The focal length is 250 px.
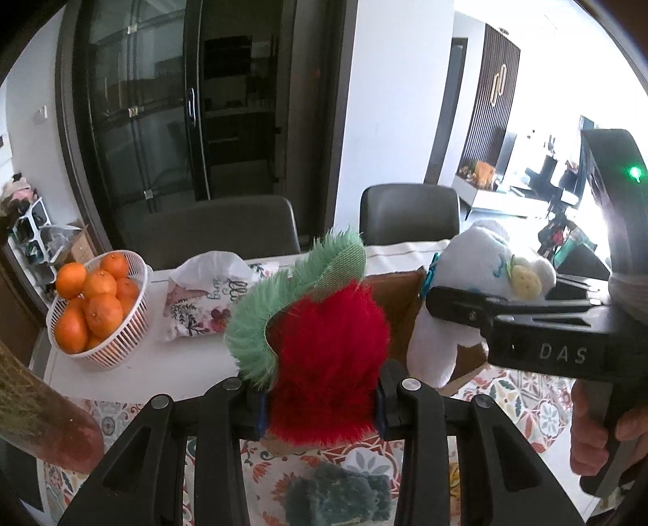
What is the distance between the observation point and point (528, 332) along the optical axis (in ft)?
0.223

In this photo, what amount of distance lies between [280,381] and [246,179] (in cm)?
275.5

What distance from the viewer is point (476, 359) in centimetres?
22.2

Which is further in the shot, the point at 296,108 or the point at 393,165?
the point at 393,165

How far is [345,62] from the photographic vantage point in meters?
0.868

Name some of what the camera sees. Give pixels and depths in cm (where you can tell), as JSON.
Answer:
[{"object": "red plush", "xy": [328, 364], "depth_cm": 7.8}, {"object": "green indicator light", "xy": [633, 174]}, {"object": "dark glass doors", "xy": [170, 121]}]

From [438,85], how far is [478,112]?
4.828 feet

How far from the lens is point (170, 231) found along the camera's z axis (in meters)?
0.458

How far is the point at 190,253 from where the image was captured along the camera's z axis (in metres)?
0.487

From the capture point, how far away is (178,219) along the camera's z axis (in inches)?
17.97

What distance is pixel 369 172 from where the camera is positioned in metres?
1.348

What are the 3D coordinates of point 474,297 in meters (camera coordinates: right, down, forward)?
(0.080, 0.012, 0.112)

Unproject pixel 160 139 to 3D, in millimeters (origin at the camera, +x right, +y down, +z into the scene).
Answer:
(-855, -722, 977)

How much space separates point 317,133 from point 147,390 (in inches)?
58.39

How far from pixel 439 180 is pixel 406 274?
3020 millimetres

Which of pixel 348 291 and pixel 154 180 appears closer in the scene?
pixel 348 291

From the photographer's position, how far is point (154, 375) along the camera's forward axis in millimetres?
310

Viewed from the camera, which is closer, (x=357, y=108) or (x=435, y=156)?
(x=357, y=108)
